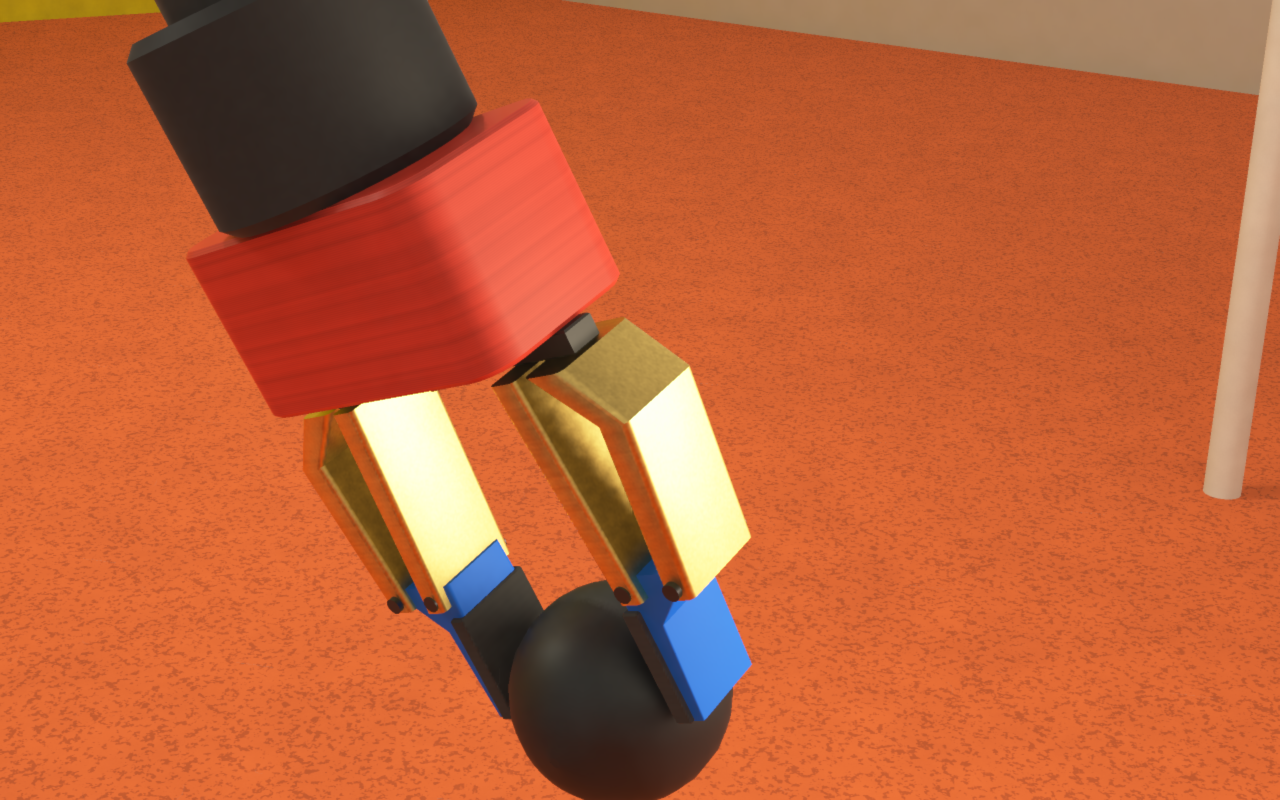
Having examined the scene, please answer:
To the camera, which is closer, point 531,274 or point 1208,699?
point 531,274

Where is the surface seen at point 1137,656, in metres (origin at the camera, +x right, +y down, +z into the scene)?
(0.307, 0.159, 1.043)

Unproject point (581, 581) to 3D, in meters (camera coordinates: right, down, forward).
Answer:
(-0.039, 0.121, 1.127)

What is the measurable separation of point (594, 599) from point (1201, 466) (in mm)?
1051

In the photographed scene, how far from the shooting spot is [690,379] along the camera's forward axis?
1.221 ft

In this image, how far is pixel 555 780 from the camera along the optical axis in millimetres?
415

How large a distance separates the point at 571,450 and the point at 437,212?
0.064 metres

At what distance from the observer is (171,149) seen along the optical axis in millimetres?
2522

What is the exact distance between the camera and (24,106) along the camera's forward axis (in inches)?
112.24

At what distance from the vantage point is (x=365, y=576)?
3.696ft

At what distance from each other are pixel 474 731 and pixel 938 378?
750 millimetres

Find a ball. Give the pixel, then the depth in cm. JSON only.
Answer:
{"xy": [602, 706], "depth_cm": 40.0}

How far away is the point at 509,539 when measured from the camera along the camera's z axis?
1190 mm

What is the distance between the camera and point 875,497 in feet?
4.199

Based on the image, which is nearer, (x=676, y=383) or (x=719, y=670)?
(x=676, y=383)

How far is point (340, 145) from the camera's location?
0.350 metres

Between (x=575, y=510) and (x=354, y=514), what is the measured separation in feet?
0.265
